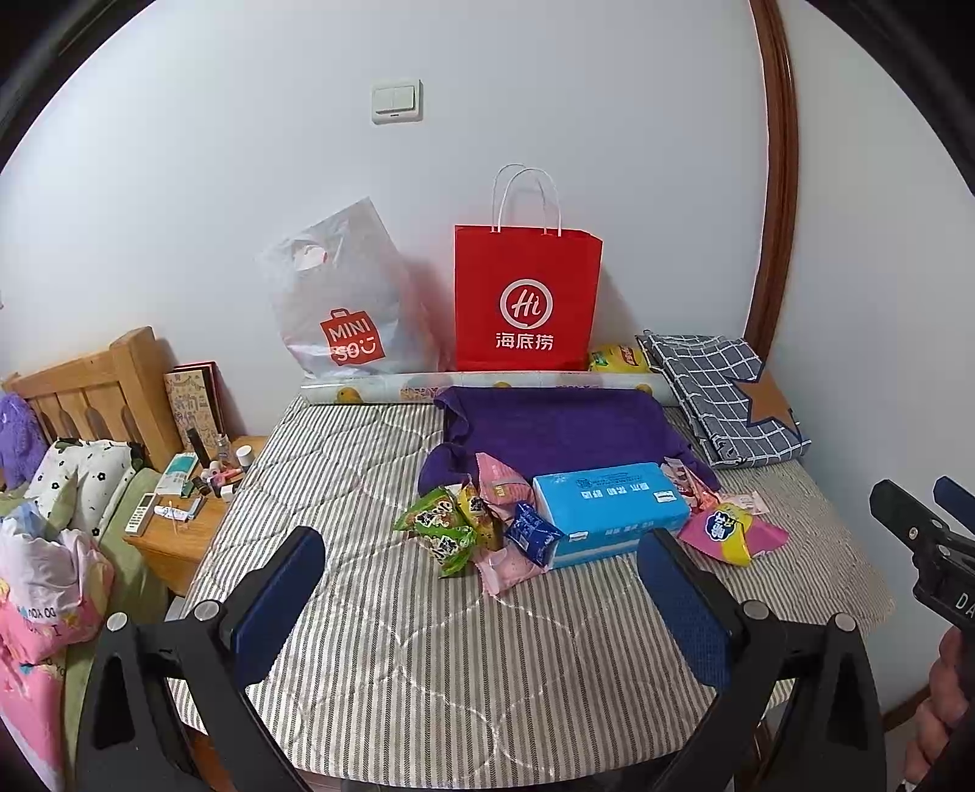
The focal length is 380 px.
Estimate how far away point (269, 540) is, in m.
0.362
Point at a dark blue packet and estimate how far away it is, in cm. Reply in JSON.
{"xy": [536, 537], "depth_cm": 32.7}
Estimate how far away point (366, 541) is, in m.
0.376
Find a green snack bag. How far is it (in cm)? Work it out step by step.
Pixel: (434, 518)
Edges: (414, 504), (469, 558)
Span in the image = sqrt((469 - 414)^2 + (558 - 504)^2) = 77 px
True span ≈ 7.1 cm
Distance = focal length * true span / span in the image = 380 * 7.1 / 77 = 35.0 cm
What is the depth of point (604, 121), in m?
0.487
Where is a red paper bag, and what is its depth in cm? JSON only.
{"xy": [526, 287], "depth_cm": 55.7}
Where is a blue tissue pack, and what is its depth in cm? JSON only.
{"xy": [604, 510], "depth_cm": 34.2}
